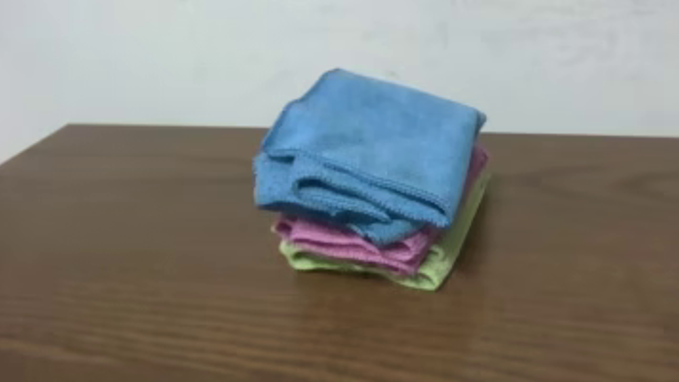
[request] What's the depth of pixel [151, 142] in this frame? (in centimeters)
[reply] The depth is 69.2 cm.
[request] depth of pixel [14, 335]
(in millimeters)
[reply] Approximately 415 mm.
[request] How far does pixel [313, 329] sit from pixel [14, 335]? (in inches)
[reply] Best guess: 7.6 in.
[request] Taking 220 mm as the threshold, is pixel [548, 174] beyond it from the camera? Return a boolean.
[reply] true
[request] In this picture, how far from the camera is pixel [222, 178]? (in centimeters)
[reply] Maybe 58.9 cm.
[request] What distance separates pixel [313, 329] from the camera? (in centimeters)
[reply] Around 37.9 cm.
